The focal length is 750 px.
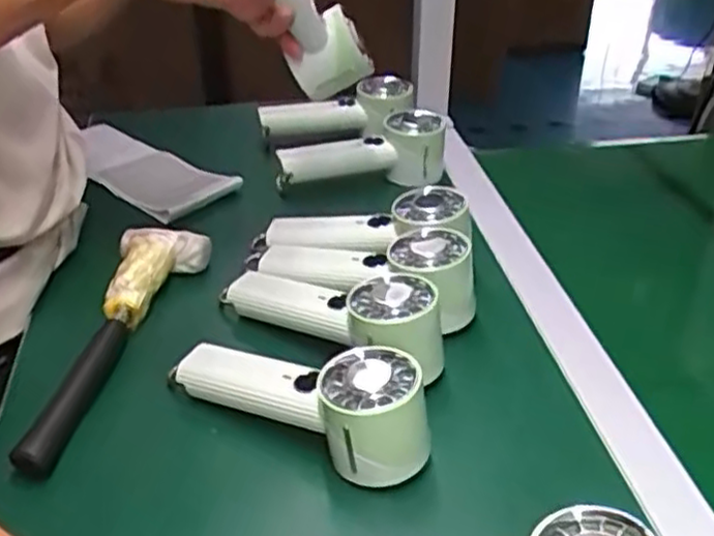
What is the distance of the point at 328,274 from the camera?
1.916 feet

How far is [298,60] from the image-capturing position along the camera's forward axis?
0.612m

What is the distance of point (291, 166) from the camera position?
0.721 m

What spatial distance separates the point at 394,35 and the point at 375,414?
31.37 inches

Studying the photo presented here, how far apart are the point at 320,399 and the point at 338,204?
1.145 ft

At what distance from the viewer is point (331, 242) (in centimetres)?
64.2

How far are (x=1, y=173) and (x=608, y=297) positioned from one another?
1.068 m

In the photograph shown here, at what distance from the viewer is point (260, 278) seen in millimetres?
599

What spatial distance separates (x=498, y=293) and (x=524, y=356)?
0.069m

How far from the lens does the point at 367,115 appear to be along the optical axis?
82.7 cm

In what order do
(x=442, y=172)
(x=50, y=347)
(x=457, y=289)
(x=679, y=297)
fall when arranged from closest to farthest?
1. (x=457, y=289)
2. (x=50, y=347)
3. (x=442, y=172)
4. (x=679, y=297)

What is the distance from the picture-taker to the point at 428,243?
22.81 inches

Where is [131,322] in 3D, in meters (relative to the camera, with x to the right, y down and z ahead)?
(-0.174, 0.042, 0.582)

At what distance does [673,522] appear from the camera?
439 millimetres

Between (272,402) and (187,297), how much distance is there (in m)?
0.200

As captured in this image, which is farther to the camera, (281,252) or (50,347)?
(50,347)

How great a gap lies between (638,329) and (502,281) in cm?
77.0

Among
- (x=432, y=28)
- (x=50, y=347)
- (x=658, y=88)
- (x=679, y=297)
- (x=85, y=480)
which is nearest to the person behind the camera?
(x=85, y=480)

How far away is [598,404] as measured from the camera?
536 millimetres

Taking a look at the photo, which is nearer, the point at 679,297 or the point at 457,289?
the point at 457,289

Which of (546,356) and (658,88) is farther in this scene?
(658,88)

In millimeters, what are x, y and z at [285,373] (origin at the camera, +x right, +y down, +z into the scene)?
(-47, 69, 493)

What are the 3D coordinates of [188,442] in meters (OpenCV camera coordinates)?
(-0.117, 0.121, 0.522)
